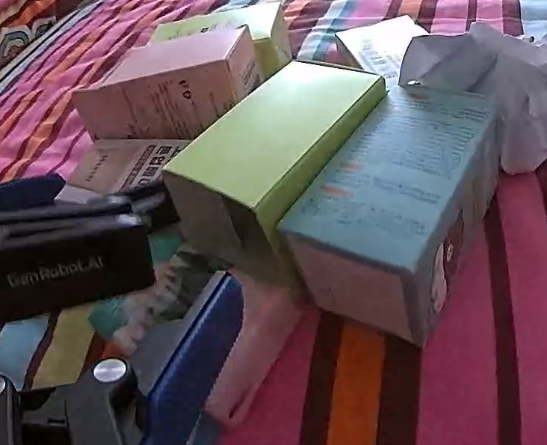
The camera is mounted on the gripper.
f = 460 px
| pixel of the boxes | (273, 143) |
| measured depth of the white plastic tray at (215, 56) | White plastic tray not visible. |
